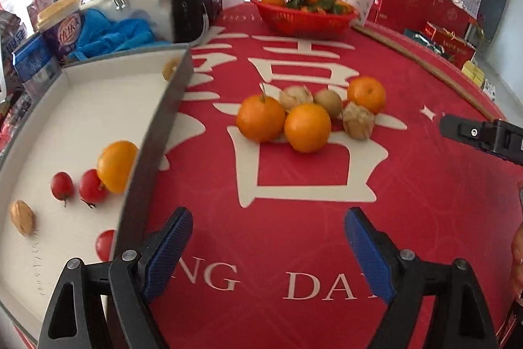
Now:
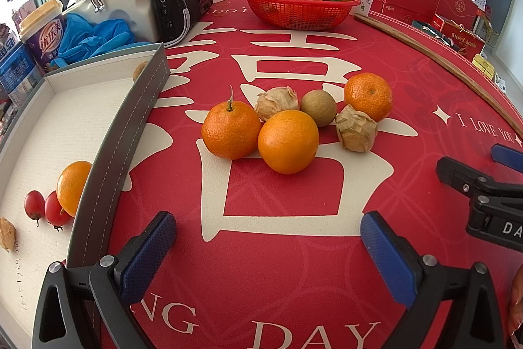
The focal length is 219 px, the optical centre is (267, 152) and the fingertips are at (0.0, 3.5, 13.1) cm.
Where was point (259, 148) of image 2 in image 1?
[285, 132]
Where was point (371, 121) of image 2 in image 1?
[370, 114]
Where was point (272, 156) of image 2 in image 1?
[296, 139]
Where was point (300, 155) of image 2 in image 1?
[318, 138]
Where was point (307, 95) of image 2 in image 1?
[319, 93]
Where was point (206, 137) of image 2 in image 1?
[242, 123]
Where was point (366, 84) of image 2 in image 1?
[366, 86]
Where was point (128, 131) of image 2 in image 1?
[165, 119]
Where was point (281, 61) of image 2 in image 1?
[292, 65]
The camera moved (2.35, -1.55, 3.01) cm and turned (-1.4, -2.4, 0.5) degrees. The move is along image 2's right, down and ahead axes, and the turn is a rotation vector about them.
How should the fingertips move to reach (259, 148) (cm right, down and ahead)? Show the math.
Match in image 1: (285, 132)
Lens distortion: small
Without the rotation = (285, 132) rotated by (1.4, 2.4, -0.5) degrees = (294, 126)
Parallax in x = 294 - 259 = 35 px
Pixels from centre = 294 - 267 = 27 px
Depth = (focal length * move right - pixels from centre * move ahead) / parallax = (219 * 2.35 - 27 * 3.01) / 35 = (514.65 - 81.27) / 35 = 433.38 / 35 = 12.4 cm
Right of the camera = (x - centre x) * depth / focal length = (259 - 267) * 12.4 / 219 = -0.5 cm
Down from the camera = (y - centre y) * depth / focal length = (148 - 152) * 12.4 / 219 = -0.2 cm
Offset = (right, down, depth) - fingertips = (-0.5, -0.2, 12.4) - (0.0, 3.5, 13.1) = (-0.5, -3.7, -0.7) cm
Is that point where the fingertips would close? no
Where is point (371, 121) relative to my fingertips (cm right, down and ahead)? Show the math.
Match in image 1: (370, 114)
Lens distortion: too large to triangulate
Depth ~ 12.4 cm
Right of the camera ~ 6.4 cm
Down from the camera ~ -1.9 cm
Offset = (right, down, depth) - fingertips = (6.4, -1.9, 12.4) - (0.0, 3.5, 13.1) = (6.4, -5.4, -0.7) cm
Is that point where the fingertips would close? no
